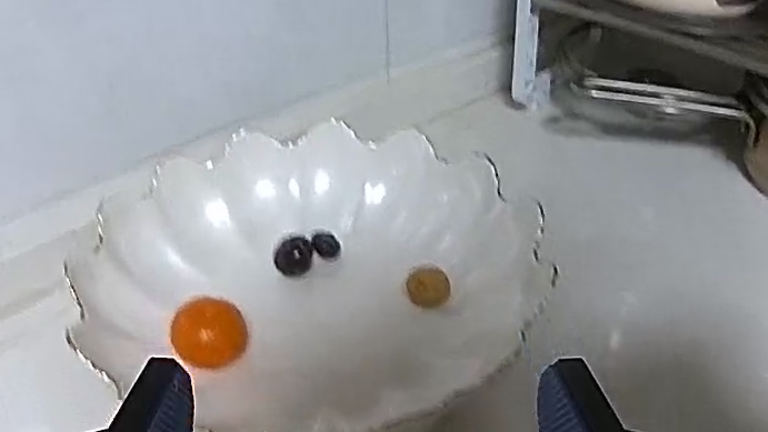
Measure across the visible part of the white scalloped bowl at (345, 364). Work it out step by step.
True size ≈ 26.5 cm
Edge pixels: (70, 328), (541, 259)
Apparent size = √((541 - 70)² + (328 - 259)²) = 476 px
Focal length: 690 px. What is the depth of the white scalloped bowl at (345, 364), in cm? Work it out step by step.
Distance = focal length · true size / apparent size = 690 · 26.5 / 476 = 38.4 cm
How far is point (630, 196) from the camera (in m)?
0.523
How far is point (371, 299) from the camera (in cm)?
43.1
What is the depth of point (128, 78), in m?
0.447
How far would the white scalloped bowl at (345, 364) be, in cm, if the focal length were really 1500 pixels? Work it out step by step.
Distance = focal length · true size / apparent size = 1500 · 26.5 / 476 = 83.5 cm
